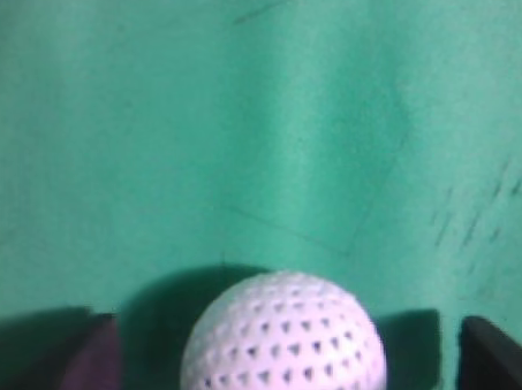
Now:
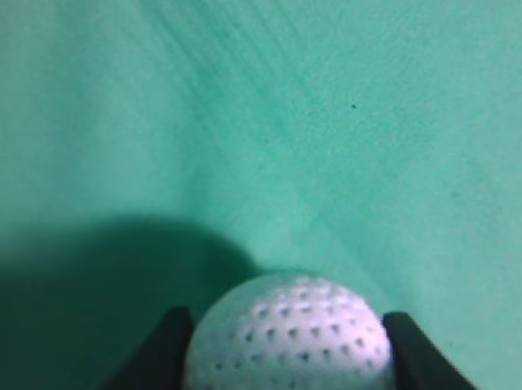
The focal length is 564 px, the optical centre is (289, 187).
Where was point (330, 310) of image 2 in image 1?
moved
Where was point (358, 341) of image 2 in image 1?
moved
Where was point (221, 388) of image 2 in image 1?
moved
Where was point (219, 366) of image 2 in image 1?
moved
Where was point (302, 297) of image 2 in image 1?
moved
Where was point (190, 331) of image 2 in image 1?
on the gripper
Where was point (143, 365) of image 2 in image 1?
on the gripper
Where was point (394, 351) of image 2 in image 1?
on the gripper
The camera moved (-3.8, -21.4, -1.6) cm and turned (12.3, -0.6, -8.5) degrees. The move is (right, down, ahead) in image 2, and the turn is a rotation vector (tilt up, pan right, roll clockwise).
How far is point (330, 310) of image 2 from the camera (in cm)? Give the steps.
Same point in image 1: it moved, so can't triangulate
Estimated depth ≈ 10.1 cm
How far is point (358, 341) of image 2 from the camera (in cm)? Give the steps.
Same point in image 1: it moved, so can't triangulate
Estimated depth ≈ 9.8 cm
